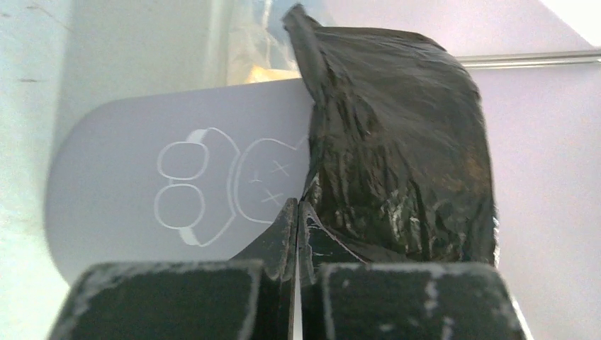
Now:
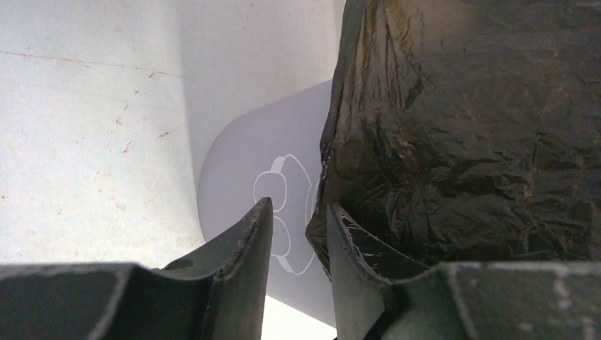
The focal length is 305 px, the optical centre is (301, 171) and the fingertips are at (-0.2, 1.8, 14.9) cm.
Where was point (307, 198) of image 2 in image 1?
[232, 166]
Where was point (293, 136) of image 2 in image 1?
[215, 113]
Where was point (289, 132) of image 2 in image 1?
[212, 110]
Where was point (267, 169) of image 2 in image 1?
[182, 139]
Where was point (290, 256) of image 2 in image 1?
[198, 227]
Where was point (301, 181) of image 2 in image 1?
[227, 151]
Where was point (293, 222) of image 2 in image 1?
[210, 190]
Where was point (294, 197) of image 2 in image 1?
[216, 165]
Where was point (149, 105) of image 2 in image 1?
[19, 38]
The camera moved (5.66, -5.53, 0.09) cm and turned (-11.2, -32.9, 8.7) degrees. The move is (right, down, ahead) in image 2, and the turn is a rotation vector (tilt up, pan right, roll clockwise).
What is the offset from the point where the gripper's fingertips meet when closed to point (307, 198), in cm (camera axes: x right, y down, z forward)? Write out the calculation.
In image 1: (232, 166)
Lens distortion: small
With the camera's turn undone = (232, 166) rotated by (11.2, 32.9, -8.7) degrees = (408, 100)
Disparity in x = 408 - 307 = 101 px
Pixels from centre = 408 - 301 = 107 px
Depth = (focal length × move right - pixels from centre × move ahead) / disparity = (305 × 5.66 - 107 × 0.09) / 101 = (1726.3 - 9.63) / 101 = 1716.67 / 101 = 17.0 cm
Right of the camera = (x - centre x) × depth / focal length = (307 - 301) × 17.0 / 305 = 0.3 cm
Down from the camera = (y - centre y) × depth / focal length = (198 - 171) × 17.0 / 305 = 1.5 cm
Offset = (right, down, depth) - fingertips = (0.3, 1.5, 17.0) - (-0.2, 1.8, 14.9) = (0.5, -0.3, 2.1) cm
Between the fingers? maybe
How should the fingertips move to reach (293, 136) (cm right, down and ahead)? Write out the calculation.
In image 1: (215, 113)
Lens distortion: small
With the camera's turn undone = (215, 113) rotated by (11.2, 32.9, -8.7) degrees = (382, 48)
Disparity in x = 382 - 293 = 89 px
Pixels from centre = 382 - 301 = 81 px
Depth = (focal length × move right - pixels from centre × move ahead) / disparity = (305 × 5.66 - 81 × 0.09) / 89 = (1726.3 - 7.29) / 89 = 1719.01 / 89 = 19.3 cm
Right of the camera = (x - centre x) × depth / focal length = (293 - 301) × 19.3 / 305 = -0.5 cm
Down from the camera = (y - centre y) × depth / focal length = (136 - 171) × 19.3 / 305 = -2.2 cm
Offset = (right, down, depth) - fingertips = (-0.5, -2.2, 19.3) - (-0.2, 1.8, 14.9) = (-0.3, -4.0, 4.4) cm
Between the fingers? no
